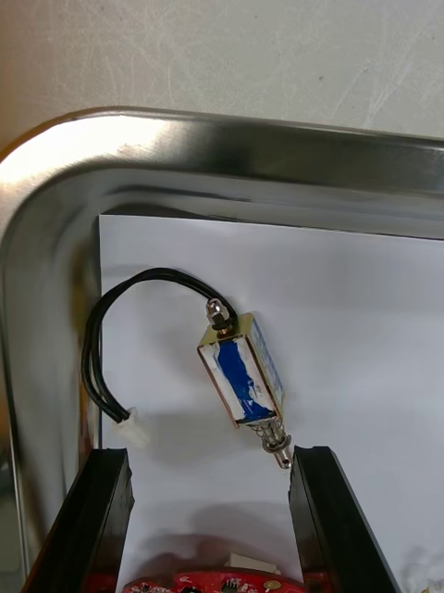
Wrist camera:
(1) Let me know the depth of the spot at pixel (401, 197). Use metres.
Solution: 0.079
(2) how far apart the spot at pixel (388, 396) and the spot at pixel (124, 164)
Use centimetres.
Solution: 11.4
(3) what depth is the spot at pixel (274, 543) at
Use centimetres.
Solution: 14.2
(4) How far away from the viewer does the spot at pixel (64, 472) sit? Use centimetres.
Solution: 11.5
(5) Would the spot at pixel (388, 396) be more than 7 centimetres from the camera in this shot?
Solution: yes
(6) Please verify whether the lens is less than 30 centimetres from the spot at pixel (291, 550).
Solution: yes
